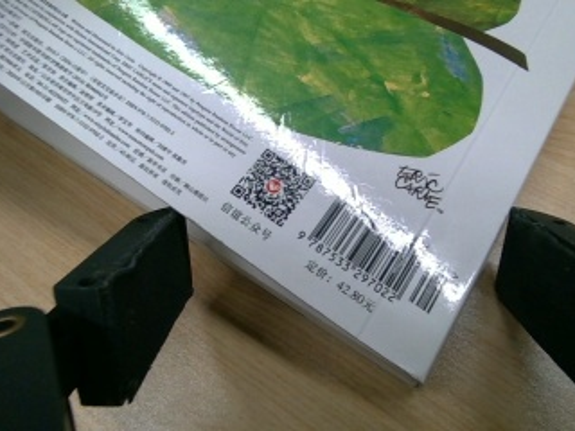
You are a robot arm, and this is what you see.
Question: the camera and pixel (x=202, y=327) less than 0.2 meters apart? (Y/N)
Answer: Y

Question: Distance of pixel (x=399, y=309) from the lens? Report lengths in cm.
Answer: 7.6 centimeters

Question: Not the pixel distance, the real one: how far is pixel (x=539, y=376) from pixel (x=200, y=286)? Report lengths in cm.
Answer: 8.9 centimeters

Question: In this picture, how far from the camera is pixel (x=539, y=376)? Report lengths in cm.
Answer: 8.7 centimeters

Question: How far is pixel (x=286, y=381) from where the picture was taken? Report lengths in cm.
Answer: 9.6 centimeters

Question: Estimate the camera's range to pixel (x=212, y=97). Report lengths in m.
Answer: 0.096 meters

